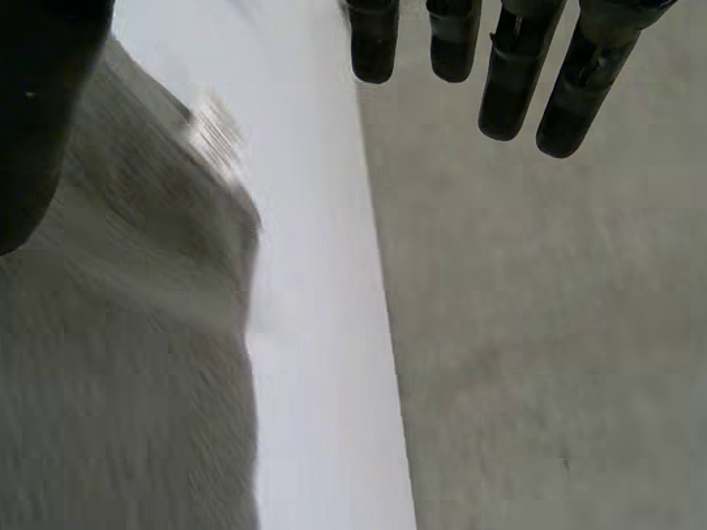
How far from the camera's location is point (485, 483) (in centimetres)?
54.8

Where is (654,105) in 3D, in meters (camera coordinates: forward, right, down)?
(0.598, 0.352, -0.187)

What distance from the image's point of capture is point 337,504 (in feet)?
1.39

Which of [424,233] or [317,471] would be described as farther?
[424,233]

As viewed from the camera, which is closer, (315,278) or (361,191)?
(315,278)

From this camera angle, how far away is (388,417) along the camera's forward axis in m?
0.56

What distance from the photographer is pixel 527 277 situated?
59.6 cm

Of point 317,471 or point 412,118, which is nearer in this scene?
point 317,471

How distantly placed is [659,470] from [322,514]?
332 mm

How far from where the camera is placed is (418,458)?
582 mm

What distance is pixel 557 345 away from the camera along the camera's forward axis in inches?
22.13

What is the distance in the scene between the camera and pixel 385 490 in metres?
0.51

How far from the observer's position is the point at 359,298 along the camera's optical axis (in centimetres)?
57.5

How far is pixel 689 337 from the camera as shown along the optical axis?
516mm

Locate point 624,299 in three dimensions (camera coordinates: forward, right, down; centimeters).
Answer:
(54.9, 29.0, 3.7)

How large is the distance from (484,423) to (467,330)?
0.10 meters

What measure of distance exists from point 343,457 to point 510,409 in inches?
8.33

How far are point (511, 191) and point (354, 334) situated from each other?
273mm

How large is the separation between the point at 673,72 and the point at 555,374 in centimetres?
38.2

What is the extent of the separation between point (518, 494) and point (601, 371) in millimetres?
155

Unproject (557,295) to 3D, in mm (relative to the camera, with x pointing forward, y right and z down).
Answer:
(577, 229, 34)
